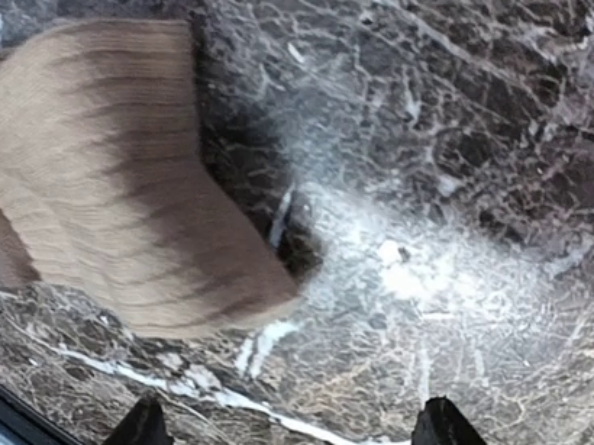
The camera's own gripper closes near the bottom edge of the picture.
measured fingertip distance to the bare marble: 84 millimetres
